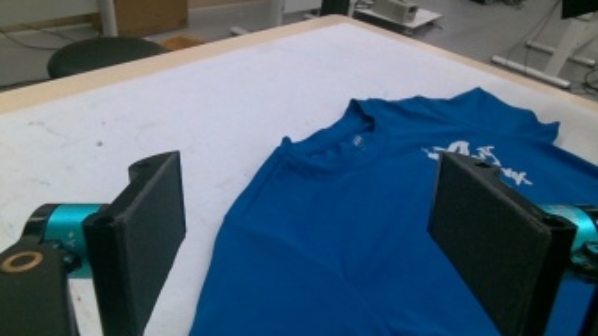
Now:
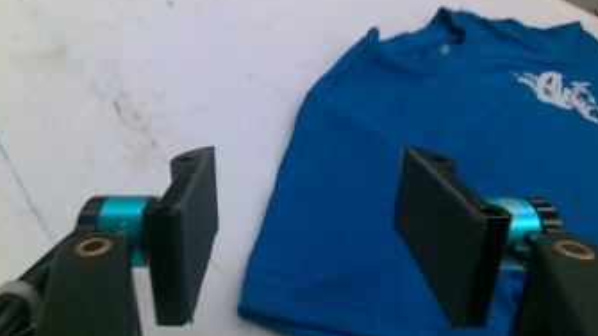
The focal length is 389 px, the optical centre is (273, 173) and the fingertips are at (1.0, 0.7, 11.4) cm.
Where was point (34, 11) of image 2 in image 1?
out of view
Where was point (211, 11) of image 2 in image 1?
[138, 144]
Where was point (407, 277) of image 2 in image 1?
out of view
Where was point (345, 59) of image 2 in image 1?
[261, 172]
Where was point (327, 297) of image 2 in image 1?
out of view
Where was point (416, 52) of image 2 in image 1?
[331, 148]
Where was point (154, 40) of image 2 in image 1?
[83, 186]
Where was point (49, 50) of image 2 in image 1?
out of view
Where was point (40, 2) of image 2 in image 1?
out of view
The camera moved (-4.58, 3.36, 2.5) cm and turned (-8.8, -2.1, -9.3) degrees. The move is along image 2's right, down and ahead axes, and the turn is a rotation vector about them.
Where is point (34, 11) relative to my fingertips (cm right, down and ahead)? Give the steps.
Match in image 1: out of view, so can't triangulate
Estimated depth ~ 25.5 cm
Right of the camera ~ -15.8 cm
Down from the camera ~ -10.7 cm
From the fingertips = (right, down, depth) - fingertips = (-15.8, -10.7, 25.5) - (1.0, 0.7, 11.4) = (-16.8, -11.4, 14.1) cm
Between the fingers? no
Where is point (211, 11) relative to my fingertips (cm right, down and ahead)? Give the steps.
Match in image 1: (138, 144)
Lens distortion: small
Corrected for the turn = (138, 144) rotated by (8.8, 2.1, 9.3) degrees = (162, 63)
Shift in y = 63 - 11 = 52 px
Pixels from centre = 63 - 173 = -110 px
Depth = (focal length * move down - pixels from centre * move ahead) / shift = (389 * 3.36 - (-110) * 2.5) / 52 = (1307.04 - (-275)) / 52 = 1582.04 / 52 = 30.4 cm
Right of the camera = (x - centre x) * depth / focal length = (211 - 273) * 30.4 / 389 = -4.8 cm
Down from the camera = (y - centre y) * depth / focal length = (11 - 173) * 30.4 / 389 = -12.7 cm
From the fingertips = (right, down, depth) - fingertips = (-4.8, -12.7, 30.4) - (1.0, 0.7, 11.4) = (-5.8, -13.4, 19.0) cm
Between the fingers? no
